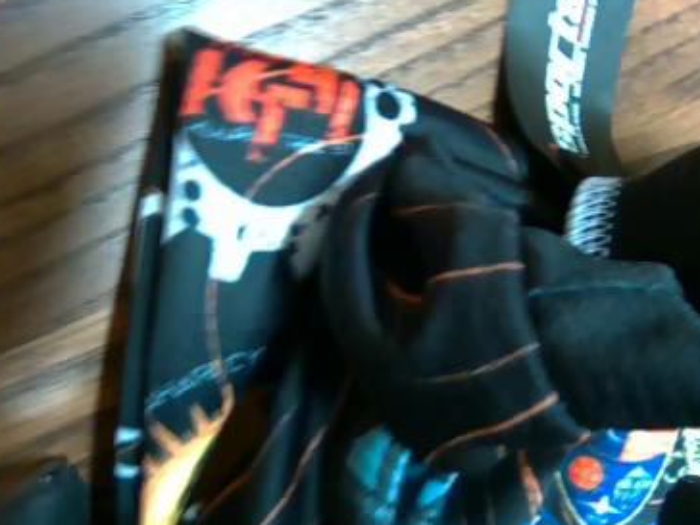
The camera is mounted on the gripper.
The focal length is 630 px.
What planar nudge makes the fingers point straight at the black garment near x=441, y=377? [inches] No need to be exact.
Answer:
right: 0; up: 1
